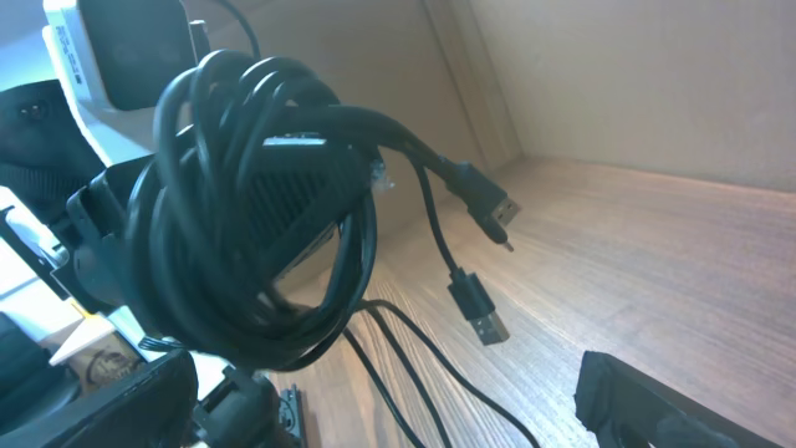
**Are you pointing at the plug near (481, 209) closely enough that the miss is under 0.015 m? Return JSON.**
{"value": false}

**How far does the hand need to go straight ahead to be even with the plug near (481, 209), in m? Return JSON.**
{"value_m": 0.07}

